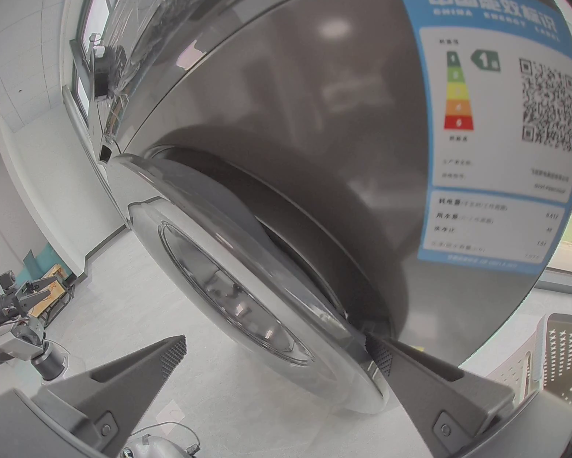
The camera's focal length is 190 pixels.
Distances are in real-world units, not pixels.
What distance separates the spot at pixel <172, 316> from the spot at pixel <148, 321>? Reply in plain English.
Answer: 0.195 meters or so.
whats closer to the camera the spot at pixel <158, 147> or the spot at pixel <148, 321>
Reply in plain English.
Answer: It's the spot at pixel <158, 147>.
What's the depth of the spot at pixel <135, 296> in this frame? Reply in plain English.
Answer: Roughly 1.116 meters from the viewpoint.
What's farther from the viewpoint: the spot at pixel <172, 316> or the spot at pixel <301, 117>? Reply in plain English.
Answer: That would be the spot at pixel <172, 316>.
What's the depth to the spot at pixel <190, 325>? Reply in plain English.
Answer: I'd estimate 0.792 meters.
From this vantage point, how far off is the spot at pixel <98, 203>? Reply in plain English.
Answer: Approximately 2.287 meters.
